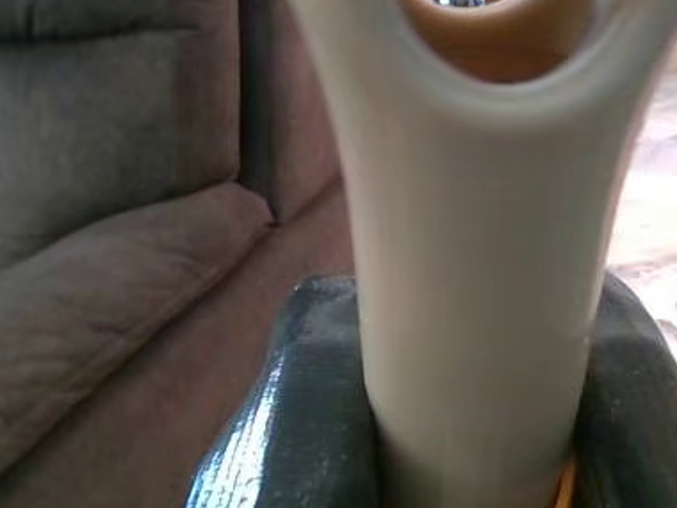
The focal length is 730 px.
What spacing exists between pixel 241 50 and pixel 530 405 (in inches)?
34.52

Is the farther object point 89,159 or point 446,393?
point 89,159

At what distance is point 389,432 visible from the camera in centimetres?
6.4

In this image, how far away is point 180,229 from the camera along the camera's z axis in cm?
81.9

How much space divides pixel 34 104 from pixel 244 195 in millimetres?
262

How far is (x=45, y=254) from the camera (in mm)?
811

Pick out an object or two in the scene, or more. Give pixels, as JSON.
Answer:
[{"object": "white broom handle", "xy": [476, 280]}]

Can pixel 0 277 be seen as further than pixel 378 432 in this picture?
Yes

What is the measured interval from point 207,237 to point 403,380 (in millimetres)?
780

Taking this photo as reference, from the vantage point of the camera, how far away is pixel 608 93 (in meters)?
0.075

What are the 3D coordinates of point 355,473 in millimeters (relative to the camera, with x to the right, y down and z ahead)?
(1, 18, 59)

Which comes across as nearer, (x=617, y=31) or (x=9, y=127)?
(x=617, y=31)

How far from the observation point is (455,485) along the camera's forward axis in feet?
0.208

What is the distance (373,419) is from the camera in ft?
0.210

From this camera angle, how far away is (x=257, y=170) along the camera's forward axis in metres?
0.909

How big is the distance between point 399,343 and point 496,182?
0.025 m

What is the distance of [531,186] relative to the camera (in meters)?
0.076

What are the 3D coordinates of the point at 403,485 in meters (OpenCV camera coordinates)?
(0.006, 0.021, 0.066)
